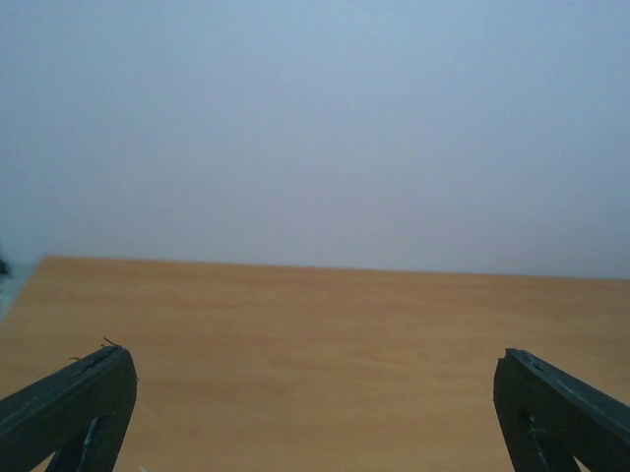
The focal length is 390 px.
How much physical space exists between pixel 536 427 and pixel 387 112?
47.5 centimetres

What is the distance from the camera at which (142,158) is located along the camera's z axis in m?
0.50

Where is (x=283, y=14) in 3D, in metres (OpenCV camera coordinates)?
(-0.032, -0.243, 0.425)

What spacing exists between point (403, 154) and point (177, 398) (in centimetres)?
42.2

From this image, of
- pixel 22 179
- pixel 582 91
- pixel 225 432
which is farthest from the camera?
pixel 582 91

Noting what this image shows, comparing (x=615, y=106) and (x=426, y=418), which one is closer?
(x=426, y=418)

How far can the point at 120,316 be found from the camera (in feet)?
1.61

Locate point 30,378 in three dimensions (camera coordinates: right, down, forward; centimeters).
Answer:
(-29.9, 15.4, 40.5)

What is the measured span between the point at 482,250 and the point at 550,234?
12.6cm

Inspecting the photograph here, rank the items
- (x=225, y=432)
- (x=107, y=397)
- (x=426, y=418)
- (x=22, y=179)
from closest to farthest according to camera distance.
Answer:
(x=107, y=397), (x=225, y=432), (x=426, y=418), (x=22, y=179)

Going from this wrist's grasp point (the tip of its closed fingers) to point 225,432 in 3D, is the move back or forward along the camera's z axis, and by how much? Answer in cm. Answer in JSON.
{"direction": "forward", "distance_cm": 29.8}

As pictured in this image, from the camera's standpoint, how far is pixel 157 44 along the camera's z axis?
1.393 feet

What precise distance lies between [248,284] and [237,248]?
0.06 metres

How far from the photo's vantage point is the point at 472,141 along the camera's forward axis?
1.805 feet

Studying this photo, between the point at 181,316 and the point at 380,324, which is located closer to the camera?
the point at 181,316

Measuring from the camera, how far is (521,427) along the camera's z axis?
3.26 inches

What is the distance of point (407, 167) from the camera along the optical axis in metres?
0.56

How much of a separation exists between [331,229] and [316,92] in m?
0.21

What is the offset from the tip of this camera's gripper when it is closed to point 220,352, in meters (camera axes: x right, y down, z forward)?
(-0.112, 0.113, 0.377)

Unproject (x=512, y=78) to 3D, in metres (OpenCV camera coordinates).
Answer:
(0.265, -0.205, 0.504)

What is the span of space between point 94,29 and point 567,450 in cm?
50.9

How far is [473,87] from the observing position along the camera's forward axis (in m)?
0.50

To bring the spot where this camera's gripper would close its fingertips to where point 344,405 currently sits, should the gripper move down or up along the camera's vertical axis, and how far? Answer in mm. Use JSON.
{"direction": "down", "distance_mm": 165}

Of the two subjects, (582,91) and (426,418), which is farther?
(582,91)

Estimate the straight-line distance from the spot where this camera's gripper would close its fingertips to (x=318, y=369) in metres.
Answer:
0.40

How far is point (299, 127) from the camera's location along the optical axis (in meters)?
0.50

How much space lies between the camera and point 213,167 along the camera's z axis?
0.52 metres
